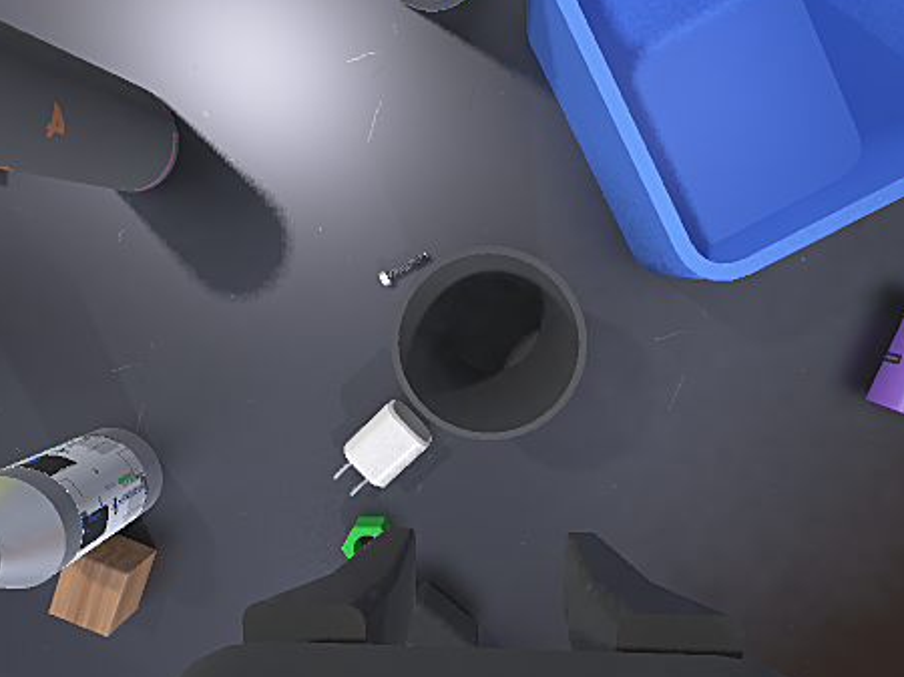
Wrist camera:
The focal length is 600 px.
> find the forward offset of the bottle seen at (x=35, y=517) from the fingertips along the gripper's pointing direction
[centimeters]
12.1 centimeters.
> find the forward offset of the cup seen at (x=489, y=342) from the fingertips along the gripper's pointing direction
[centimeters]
19.7 centimeters.
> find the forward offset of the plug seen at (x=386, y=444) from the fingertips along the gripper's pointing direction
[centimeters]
17.5 centimeters.
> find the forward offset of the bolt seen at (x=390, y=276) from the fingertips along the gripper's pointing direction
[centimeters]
19.6 centimeters.
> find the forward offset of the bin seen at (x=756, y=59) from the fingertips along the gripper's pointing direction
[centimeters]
19.4 centimeters.
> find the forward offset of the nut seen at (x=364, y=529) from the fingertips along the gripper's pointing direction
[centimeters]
18.9 centimeters.
